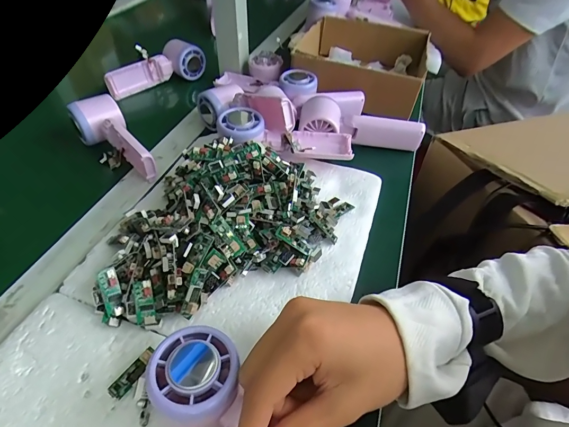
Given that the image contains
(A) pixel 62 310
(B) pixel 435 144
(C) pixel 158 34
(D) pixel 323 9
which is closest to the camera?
(A) pixel 62 310

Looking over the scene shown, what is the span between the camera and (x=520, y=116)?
834mm

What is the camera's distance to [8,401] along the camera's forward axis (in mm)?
244

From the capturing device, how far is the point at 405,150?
0.482m

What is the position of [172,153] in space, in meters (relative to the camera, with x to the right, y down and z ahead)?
(-0.148, -0.079, 0.454)

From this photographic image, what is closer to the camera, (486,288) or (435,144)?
(486,288)

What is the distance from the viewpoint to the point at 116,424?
23.7cm

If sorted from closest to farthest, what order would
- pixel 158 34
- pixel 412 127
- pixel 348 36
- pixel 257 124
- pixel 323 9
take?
pixel 257 124, pixel 412 127, pixel 323 9, pixel 348 36, pixel 158 34

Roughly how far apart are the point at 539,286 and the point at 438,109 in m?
0.735

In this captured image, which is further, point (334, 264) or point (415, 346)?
point (334, 264)

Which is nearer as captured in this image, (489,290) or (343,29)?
(489,290)

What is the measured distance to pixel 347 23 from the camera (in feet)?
2.249

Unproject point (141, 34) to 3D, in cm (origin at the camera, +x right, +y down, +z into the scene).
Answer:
(-44.6, -56.0, 107.5)

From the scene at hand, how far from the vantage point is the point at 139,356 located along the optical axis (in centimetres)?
25.9

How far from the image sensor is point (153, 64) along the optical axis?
566 millimetres

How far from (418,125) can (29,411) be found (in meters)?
0.486

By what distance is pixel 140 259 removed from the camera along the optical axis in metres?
0.306

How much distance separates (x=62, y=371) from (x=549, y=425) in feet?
1.271

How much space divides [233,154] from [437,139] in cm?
32.4

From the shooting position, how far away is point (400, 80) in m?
0.499

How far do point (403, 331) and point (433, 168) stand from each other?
37.6 cm

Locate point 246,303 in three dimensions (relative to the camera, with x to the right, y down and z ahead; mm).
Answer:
(-34, 79, 305)

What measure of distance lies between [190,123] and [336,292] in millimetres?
331
